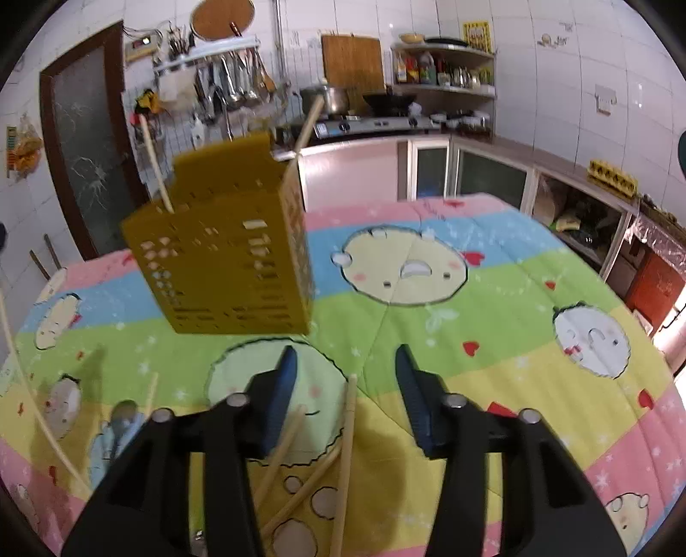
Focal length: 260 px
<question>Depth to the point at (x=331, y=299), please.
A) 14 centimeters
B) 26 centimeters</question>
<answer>B) 26 centimeters</answer>
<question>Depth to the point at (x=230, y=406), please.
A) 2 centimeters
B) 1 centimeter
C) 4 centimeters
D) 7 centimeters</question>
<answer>D) 7 centimeters</answer>
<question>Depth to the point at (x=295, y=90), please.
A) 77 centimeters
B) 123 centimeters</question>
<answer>B) 123 centimeters</answer>
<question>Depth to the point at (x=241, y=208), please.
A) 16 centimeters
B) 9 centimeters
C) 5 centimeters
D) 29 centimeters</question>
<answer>A) 16 centimeters</answer>
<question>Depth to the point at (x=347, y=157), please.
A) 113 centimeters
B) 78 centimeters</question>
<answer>A) 113 centimeters</answer>
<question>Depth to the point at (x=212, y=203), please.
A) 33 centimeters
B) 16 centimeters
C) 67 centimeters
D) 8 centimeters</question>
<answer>B) 16 centimeters</answer>
